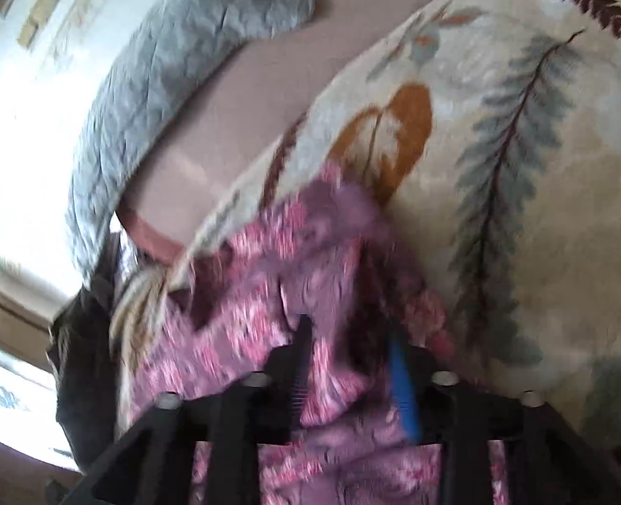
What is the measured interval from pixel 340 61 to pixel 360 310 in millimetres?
373

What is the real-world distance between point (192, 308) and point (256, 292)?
0.344ft

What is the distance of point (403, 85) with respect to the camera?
0.23m

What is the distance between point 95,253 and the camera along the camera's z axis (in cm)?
44.3

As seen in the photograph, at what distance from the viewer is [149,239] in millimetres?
510

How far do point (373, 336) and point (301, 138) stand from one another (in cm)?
26.1

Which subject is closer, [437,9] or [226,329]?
[226,329]

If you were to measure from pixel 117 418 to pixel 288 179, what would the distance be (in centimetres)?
56.2

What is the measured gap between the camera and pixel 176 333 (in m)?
0.31

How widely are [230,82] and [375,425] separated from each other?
426mm

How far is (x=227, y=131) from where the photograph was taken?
40.9 centimetres

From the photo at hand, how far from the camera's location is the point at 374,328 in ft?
0.42

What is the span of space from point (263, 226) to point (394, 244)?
0.441 ft

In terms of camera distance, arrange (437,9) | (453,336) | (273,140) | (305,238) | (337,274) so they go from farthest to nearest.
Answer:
1. (273,140)
2. (437,9)
3. (305,238)
4. (337,274)
5. (453,336)

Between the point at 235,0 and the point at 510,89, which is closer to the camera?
the point at 510,89

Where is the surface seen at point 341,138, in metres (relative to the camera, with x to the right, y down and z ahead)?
(0.027, -0.105, 0.259)

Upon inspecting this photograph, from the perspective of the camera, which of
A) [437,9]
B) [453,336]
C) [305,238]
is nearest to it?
[453,336]

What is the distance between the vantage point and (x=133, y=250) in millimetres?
580

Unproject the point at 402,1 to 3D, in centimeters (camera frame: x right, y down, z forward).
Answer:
(12.0, -36.3, 29.8)

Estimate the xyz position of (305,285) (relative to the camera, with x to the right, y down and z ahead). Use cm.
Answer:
(-0.3, 1.9, 16.8)

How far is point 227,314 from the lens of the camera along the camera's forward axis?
0.22 meters

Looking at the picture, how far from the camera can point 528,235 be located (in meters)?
0.11
